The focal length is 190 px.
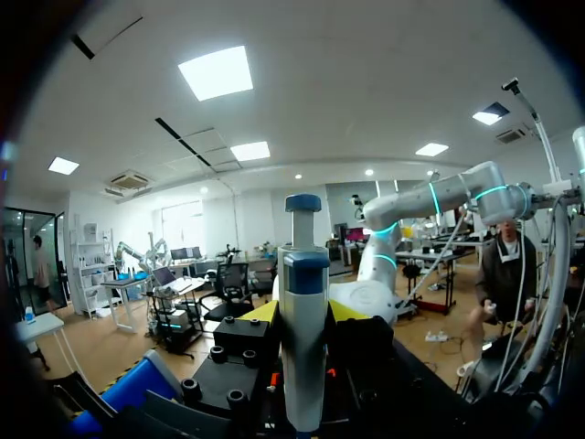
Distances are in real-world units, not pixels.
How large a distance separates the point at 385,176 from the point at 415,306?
13.658ft

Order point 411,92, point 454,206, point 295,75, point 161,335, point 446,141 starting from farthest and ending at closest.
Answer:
1. point 446,141
2. point 161,335
3. point 411,92
4. point 295,75
5. point 454,206

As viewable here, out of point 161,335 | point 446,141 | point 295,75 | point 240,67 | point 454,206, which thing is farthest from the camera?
point 446,141

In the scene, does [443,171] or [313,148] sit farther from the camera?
[443,171]

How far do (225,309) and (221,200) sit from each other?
13.012ft

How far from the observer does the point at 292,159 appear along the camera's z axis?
3.715 meters

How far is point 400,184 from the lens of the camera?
18.784ft

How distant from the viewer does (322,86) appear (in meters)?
1.638

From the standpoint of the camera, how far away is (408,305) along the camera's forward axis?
206.1 cm

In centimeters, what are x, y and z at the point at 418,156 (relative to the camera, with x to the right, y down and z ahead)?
(287.6, -176.8, 393.1)

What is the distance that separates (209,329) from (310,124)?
312.7 cm

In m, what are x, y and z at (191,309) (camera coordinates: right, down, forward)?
(-1.560, 1.151, 2.266)

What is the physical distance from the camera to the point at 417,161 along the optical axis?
407.5cm

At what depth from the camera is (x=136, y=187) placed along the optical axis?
10.008ft

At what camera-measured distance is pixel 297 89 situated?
1655 millimetres

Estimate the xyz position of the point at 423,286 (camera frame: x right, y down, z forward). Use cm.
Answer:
(218.0, 103.9, 286.3)

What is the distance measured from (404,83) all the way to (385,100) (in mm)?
392

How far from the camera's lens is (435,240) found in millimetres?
3467

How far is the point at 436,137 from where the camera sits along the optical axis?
2.727 m

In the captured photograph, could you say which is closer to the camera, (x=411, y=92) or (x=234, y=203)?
(x=411, y=92)

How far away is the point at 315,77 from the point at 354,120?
108.6 centimetres

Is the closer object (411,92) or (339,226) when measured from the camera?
(411,92)

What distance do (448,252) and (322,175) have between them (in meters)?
3.461
